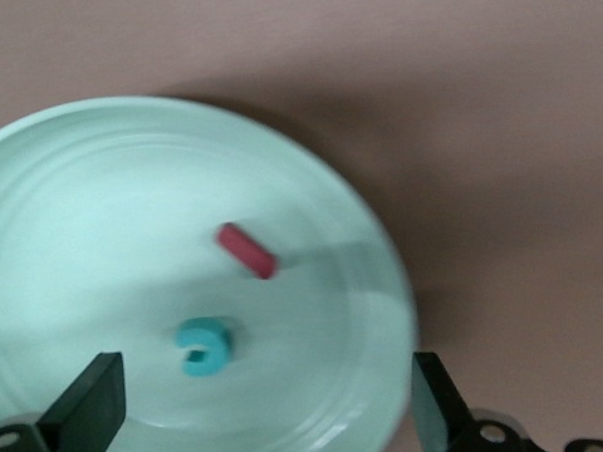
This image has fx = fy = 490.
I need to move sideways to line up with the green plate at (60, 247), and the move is 86 millimeters left.
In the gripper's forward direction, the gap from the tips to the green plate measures 33 millimeters.
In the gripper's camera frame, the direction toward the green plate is up.
